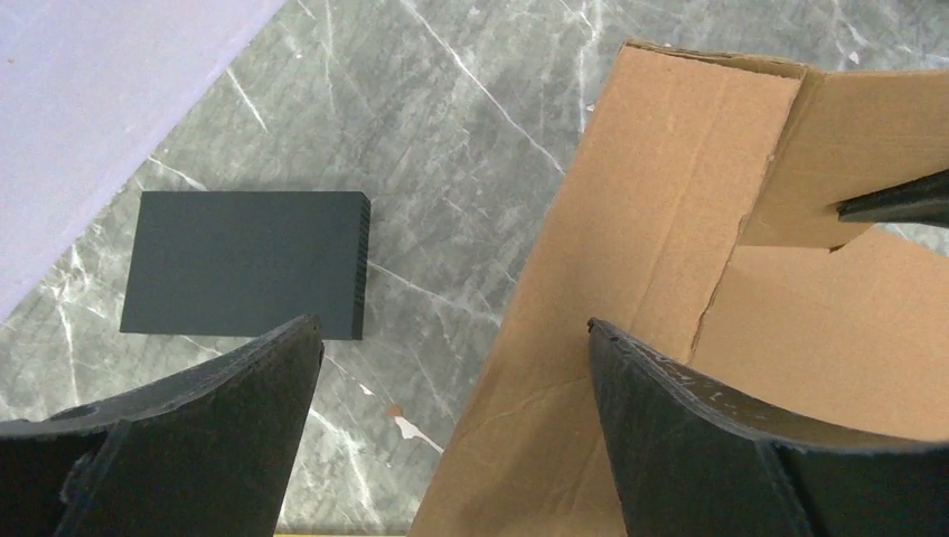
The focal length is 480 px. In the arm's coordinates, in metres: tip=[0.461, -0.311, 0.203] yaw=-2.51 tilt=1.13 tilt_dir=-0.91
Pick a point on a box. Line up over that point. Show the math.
Box: pixel (693, 234)
Where the gripper would land: (482, 361)
Gap right in the image ~ 0.075 m
Gap up in the image ~ 0.029 m
Image right, in the arm's axes = (cos(yaw), sin(yaw)) = (cos(-2.51), sin(-2.51)) = (-0.807, -0.590)
Image up, in the arm's axes = (-sin(yaw), cos(yaw)) = (0.590, -0.807)
Move = gap right * image right + gap up * image up = 0.075 * (-0.807, -0.590) + 0.029 * (0.590, -0.807) = (-0.043, -0.068) m
Target = tip + move = (0.461, -0.311) + (-0.043, -0.068) = (0.418, -0.379) m
Distance to move = sqrt((-0.043)**2 + (-0.068)**2) = 0.080 m
Lined up before the move (within 0.02 m)? 0.080 >= 0.02, so no
